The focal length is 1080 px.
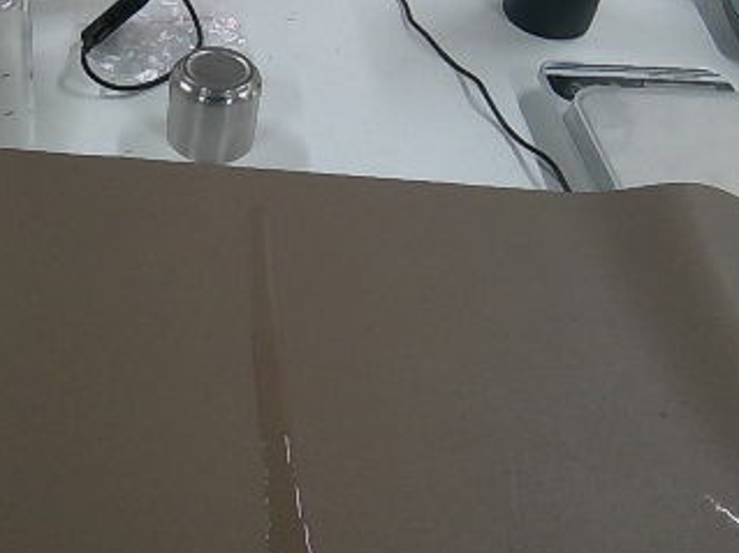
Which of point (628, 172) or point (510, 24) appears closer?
point (628, 172)

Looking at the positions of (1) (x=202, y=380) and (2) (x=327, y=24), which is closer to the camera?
(1) (x=202, y=380)

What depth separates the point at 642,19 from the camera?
2.910 feet

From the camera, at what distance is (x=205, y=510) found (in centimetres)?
38.6

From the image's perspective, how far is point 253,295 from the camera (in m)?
0.46

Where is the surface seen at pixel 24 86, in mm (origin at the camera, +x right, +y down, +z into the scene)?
(-179, -98, 541)

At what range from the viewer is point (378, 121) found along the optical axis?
28.73 inches

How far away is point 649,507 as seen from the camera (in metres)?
0.43

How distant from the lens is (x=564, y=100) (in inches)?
29.43

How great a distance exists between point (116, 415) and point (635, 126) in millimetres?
433

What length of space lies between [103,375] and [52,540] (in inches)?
2.83

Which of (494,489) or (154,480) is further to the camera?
(494,489)

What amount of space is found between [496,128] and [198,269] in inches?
13.54

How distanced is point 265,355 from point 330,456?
5.2cm

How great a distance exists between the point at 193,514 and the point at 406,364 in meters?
0.11

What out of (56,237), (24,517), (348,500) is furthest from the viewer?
(56,237)

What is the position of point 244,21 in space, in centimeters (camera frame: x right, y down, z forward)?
(-9.2, -18.9, 78.5)

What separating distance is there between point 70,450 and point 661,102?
0.49 metres

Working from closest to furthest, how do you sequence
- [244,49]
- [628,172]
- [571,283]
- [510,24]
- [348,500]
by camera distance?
1. [348,500]
2. [571,283]
3. [628,172]
4. [244,49]
5. [510,24]

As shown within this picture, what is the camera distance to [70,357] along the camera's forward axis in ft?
1.37

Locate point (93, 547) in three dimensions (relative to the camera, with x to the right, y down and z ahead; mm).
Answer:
(-94, 93, 367)

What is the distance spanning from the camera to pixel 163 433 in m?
0.40

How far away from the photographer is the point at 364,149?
70.7cm
